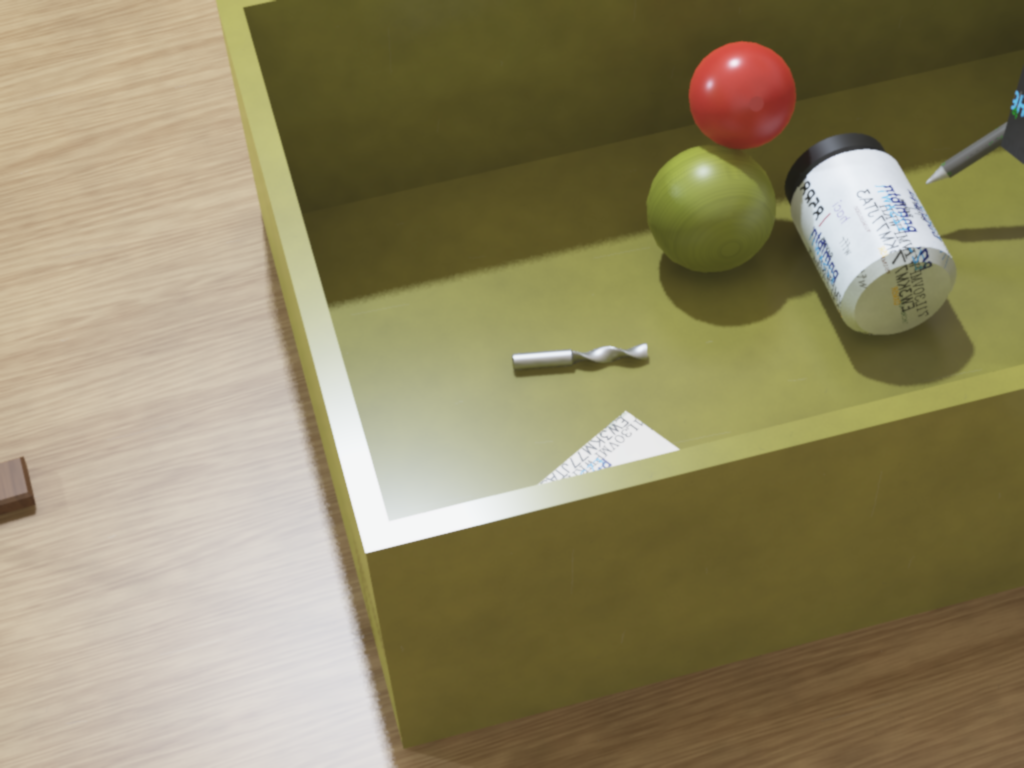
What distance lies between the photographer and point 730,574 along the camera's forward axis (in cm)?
98.3

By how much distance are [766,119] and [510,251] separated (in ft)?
0.590

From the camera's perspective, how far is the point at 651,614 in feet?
3.250

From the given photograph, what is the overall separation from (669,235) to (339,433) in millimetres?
314

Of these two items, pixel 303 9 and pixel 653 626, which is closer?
pixel 653 626

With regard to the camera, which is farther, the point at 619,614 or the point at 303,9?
the point at 303,9

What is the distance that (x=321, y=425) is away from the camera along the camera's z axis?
1090 millimetres

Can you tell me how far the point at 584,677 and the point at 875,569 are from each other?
155mm

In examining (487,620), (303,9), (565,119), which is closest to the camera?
(487,620)

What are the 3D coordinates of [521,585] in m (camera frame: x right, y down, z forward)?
(0.004, 0.093, 0.943)

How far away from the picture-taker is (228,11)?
1138 millimetres

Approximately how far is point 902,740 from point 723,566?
133 millimetres

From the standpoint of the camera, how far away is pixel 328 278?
123.1 centimetres

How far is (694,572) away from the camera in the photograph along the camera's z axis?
973 mm

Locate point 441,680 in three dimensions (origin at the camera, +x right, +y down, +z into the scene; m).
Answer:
(-0.034, 0.144, 0.985)

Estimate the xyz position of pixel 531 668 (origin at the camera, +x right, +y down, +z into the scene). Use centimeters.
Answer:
(1.0, 14.0, 99.8)

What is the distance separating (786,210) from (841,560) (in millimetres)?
313

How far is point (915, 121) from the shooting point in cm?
129.0

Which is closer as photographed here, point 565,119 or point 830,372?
point 830,372

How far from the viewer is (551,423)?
114.9 cm

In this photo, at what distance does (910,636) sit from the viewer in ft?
3.439

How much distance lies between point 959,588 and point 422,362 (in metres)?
0.335

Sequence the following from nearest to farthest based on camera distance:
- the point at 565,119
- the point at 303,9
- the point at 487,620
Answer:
the point at 487,620 → the point at 303,9 → the point at 565,119
